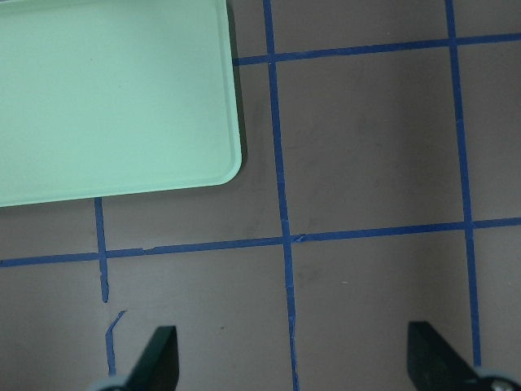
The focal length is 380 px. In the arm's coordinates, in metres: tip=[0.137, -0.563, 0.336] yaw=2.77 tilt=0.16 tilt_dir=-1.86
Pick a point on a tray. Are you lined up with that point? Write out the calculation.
Tray: at (118, 105)
Spot straight below the gripper: (277, 255)
Error right in the picture ~ -0.203 m
Error up in the picture ~ 0.199 m
Picture right, in the arm's axes = (cos(yaw), sin(yaw)) = (cos(2.77), sin(2.77)) = (-0.932, 0.363)
Picture up, in the arm's axes = (-sin(yaw), cos(yaw)) = (-0.363, -0.932)
Move = error right * picture right + error up * picture up = -0.203 * (-0.932, 0.363) + 0.199 * (-0.363, -0.932) = (0.117, -0.259) m
Target = tip + move = (0.137, -0.563) + (0.117, -0.259) = (0.254, -0.822) m
Distance to move = sqrt(0.117**2 + (-0.259)**2) = 0.284 m
Lined up (within 0.02 m)? 0.284 >= 0.02, so no
